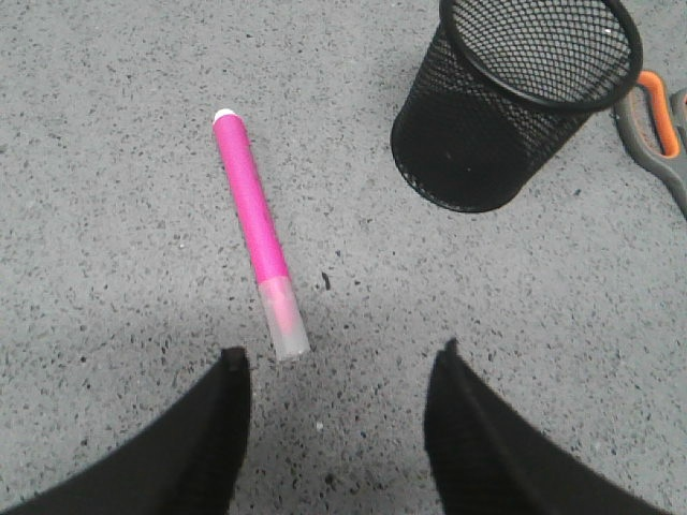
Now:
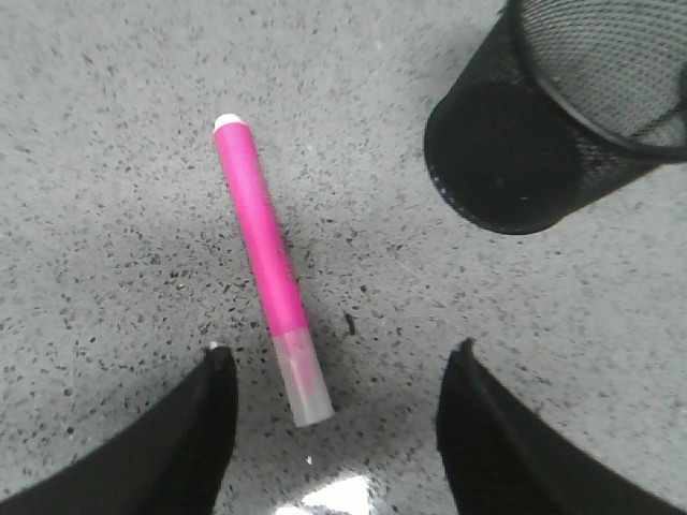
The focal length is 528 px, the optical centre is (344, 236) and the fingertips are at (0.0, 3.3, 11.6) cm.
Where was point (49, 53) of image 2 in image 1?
[80, 64]
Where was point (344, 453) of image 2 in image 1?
[319, 386]
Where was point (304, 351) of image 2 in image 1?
[285, 295]
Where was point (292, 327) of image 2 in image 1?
[275, 275]
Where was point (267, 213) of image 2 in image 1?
[257, 188]
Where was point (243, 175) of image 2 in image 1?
[236, 157]
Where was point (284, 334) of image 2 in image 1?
[269, 280]
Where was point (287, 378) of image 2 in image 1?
[270, 318]
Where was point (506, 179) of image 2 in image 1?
[455, 155]
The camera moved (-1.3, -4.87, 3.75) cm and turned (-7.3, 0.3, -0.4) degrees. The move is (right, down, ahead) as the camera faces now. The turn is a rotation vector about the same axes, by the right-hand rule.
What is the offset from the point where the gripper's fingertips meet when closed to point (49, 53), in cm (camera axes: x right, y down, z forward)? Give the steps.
Same point in image 1: (80, 64)
Lens distortion: small
Corrected for the turn = (80, 64) rotated by (7.3, -0.3, 0.4) degrees = (64, -17)
Shift in y = -17 − 53 = -70 px
Pixels from centre = -17 − 236 = -253 px
Depth = (focal length × move down − pixels from centre × move ahead) ÷ shift = (528 × (-4.87) − (-253) × 3.75) ÷ (-70) = (-2571.36 − (-948.75)) ÷ (-70) = -1622.61 ÷ (-70) = 23.2 cm
Right of the camera ≈ -12.8 cm
Down from the camera ≈ -7.9 cm
From the fingertips = (right, down, depth) − fingertips = (-12.8, -7.9, 23.2) − (0.0, 3.3, 11.6) = (-12.8, -11.2, 11.6) cm
Is that point where the fingertips would close? no
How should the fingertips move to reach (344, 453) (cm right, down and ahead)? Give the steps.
Same point in image 1: (319, 386)
Lens distortion: small
Corrected for the turn = (319, 386) rotated by (7.3, -0.3, 0.4) degrees = (316, 315)
Shift in y = 315 − 453 = -138 px
Pixels from centre = 315 − 236 = 79 px
Depth = (focal length × move down − pixels from centre × move ahead) ÷ shift = (528 × (-4.87) − 79 × 3.75) ÷ (-138) = (-2571.36 − 296.25) ÷ (-138) = -2867.61 ÷ (-138) = 20.8 cm
Right of the camera = (x − centre x) × depth ÷ focal length = (344 − 344) × 20.8 ÷ 528 = 0.0 cm
Down from the camera = (y − centre y) × depth ÷ focal length = (453 − 236) × 20.8 ÷ 528 = 8.5 cm
From the fingertips = (right, down, depth) − fingertips = (0.0, 8.5, 20.8) − (0.0, 3.3, 11.6) = (0.0, 5.2, 9.2) cm
Is that point where the fingertips would close? no
